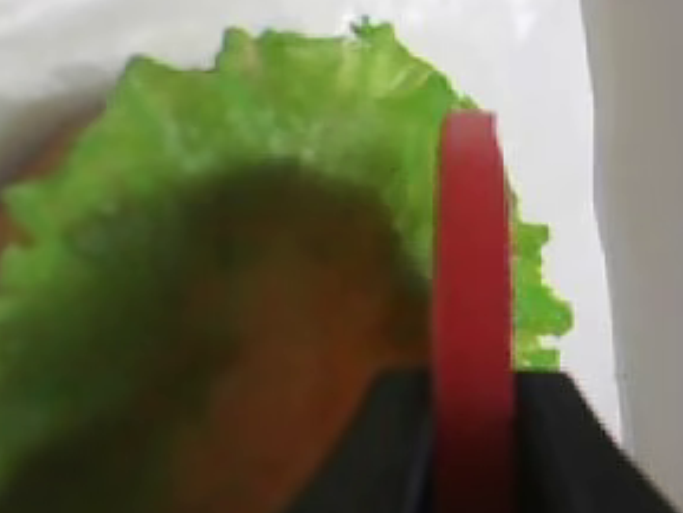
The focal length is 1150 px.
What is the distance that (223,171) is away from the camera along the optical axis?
0.149 meters

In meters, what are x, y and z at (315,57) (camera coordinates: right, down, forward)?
(-0.004, -0.027, 0.156)

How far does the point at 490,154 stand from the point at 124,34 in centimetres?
6.5

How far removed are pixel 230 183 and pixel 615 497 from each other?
3.00 inches

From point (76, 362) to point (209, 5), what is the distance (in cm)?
6.0

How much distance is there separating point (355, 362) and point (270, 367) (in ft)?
0.043

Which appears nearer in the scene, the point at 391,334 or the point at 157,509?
the point at 157,509

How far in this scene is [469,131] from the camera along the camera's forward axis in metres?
0.122

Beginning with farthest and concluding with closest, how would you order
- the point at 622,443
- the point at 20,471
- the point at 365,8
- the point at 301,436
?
1. the point at 622,443
2. the point at 365,8
3. the point at 301,436
4. the point at 20,471

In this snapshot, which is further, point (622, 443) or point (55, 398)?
point (622, 443)

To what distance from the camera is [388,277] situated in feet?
0.549

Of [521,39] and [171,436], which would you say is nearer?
[171,436]

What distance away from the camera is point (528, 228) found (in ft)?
0.632

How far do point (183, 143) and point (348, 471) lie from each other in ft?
0.199

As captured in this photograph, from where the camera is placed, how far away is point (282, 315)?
0.157 m

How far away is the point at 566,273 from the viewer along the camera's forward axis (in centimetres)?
24.6

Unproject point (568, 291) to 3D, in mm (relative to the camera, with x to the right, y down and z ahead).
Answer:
(49, 8, 246)

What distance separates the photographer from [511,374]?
0.343ft

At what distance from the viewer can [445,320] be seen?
4.20 inches

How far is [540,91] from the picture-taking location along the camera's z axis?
23.4 cm

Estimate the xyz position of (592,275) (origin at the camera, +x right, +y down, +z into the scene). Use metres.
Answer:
(0.055, 0.004, 0.253)

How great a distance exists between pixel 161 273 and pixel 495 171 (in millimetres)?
48

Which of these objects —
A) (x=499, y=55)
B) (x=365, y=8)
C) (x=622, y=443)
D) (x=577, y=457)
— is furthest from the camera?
(x=622, y=443)
